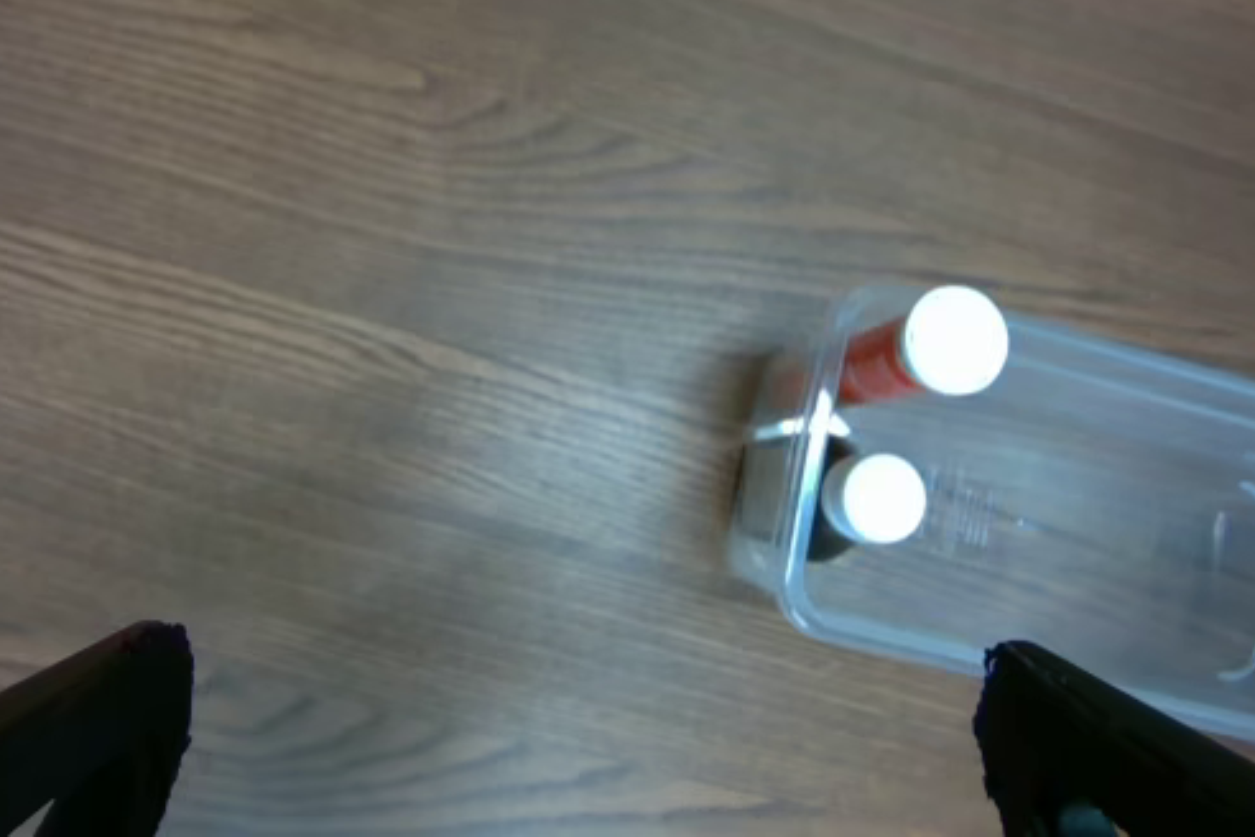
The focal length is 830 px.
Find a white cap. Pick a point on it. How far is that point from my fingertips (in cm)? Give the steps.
Where the fingertips would meet: at (573, 672), depth ~ 9.5 cm
White cap: at (871, 483), depth ~ 27.9 cm
Forward = object depth - fingertip depth = 27.9 - 9.5 = 18.4 cm
Right of the fingertips ~ 9.8 cm
Down from the fingertips ~ 0.1 cm
Straight-line distance = sqrt(forward**2 + right**2 + down**2) = sqrt(18.4**2 + 9.8**2 + 0.1**2) = 20.8 cm
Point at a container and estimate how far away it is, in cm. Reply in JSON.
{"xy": [1154, 532], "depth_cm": 42.0}
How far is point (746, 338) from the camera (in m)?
0.399
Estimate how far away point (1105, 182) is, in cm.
44.0
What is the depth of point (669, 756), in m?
0.369
